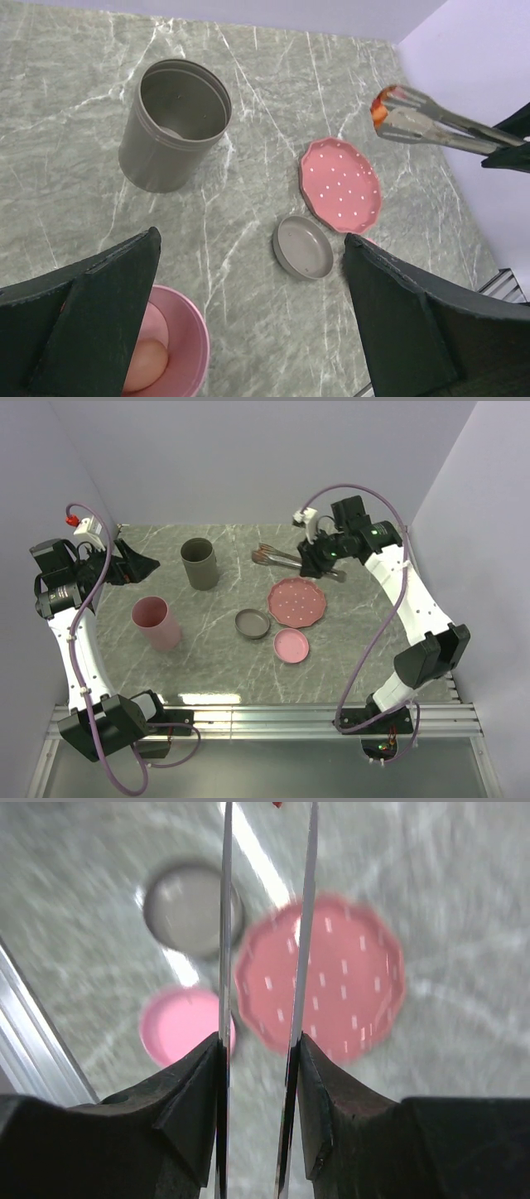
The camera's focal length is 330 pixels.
> How far apart are the fingertips and the pink pot near (178, 347)?
Approximately 27.0 cm
